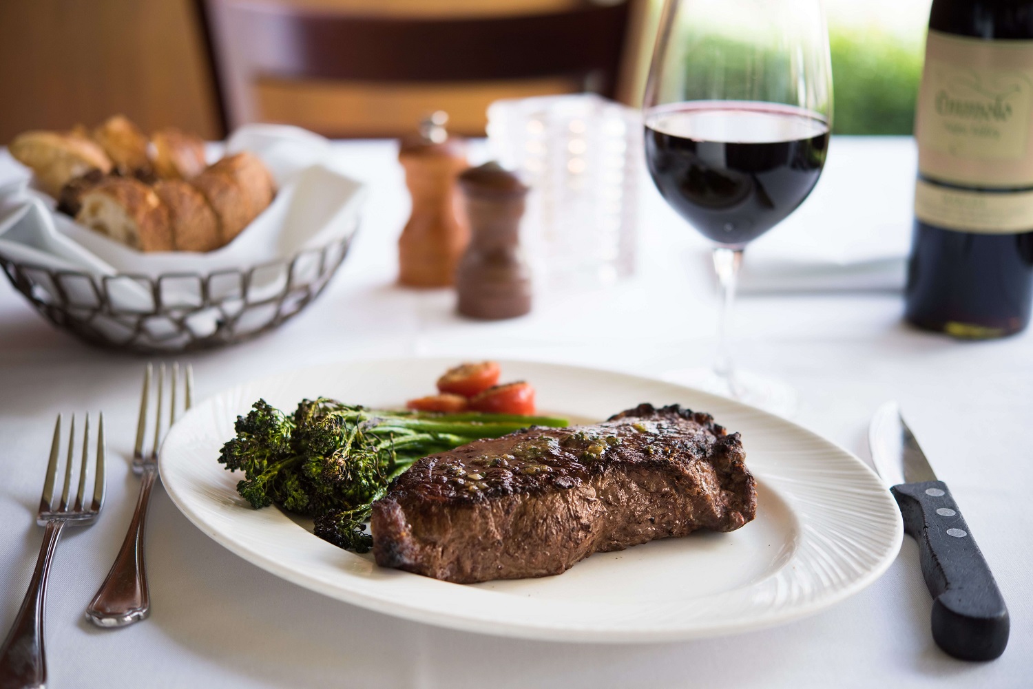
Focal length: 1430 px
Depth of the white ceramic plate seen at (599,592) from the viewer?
Roughly 56.7 centimetres.
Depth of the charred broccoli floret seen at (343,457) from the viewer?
Roughly 60.9 centimetres.
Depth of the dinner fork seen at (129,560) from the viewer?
Roughly 58.8 centimetres.
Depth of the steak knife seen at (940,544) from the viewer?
Roughly 57.7 centimetres.
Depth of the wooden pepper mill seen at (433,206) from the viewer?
Roughly 93.5 centimetres.
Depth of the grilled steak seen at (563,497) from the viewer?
Roughly 57.6 centimetres.
